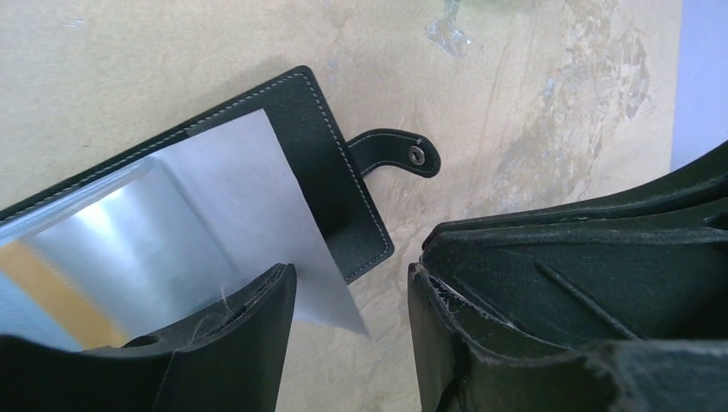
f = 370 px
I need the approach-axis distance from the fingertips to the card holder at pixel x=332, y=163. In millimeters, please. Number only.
51

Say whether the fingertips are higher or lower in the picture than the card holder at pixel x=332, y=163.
lower

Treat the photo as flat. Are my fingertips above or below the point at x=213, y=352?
above

